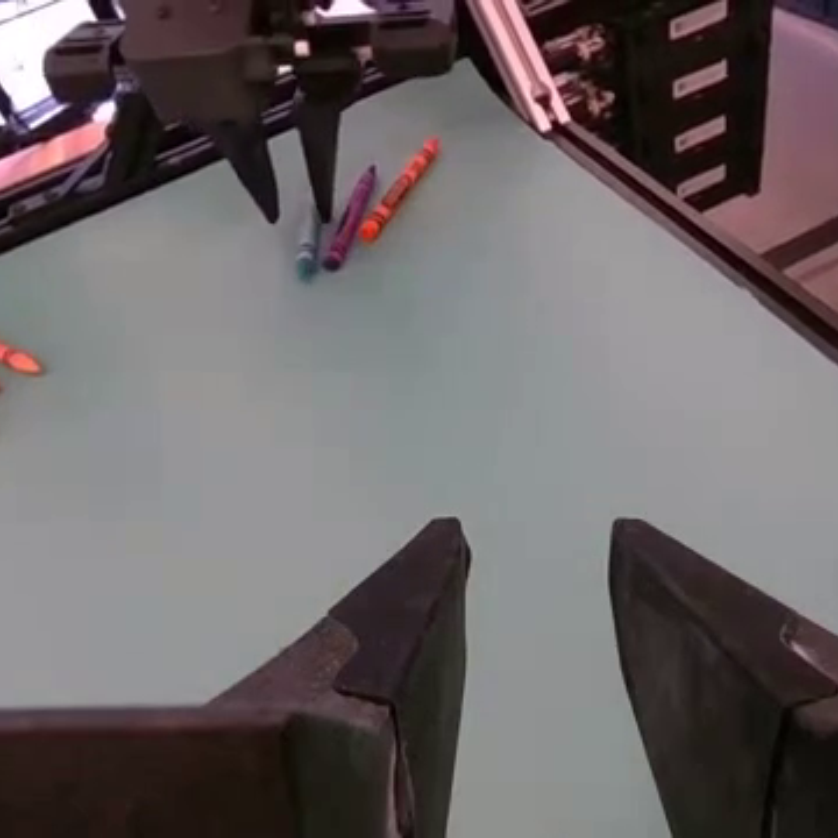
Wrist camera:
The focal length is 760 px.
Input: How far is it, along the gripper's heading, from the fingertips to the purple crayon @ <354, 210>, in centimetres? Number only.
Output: 31.6
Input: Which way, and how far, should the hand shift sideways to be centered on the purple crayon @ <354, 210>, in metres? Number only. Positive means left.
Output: 0.071
